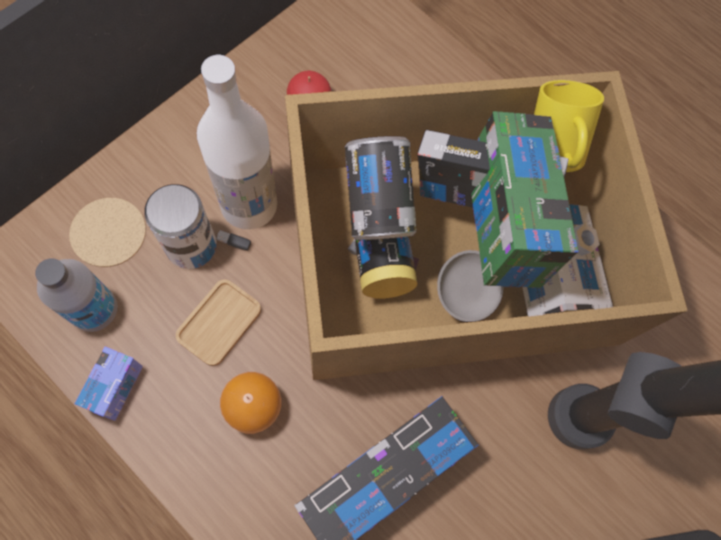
> Depth to the bottle @ (75, 293), please.
0.741 metres
> The tray @ (218, 322) or the can @ (380, 188): which one is farther away from the camera?
the tray
> Could you estimate how far the spot at pixel (381, 280) is from the camera?
0.796 metres
> Find the depth of the spot at pixel (699, 258).
0.926 metres
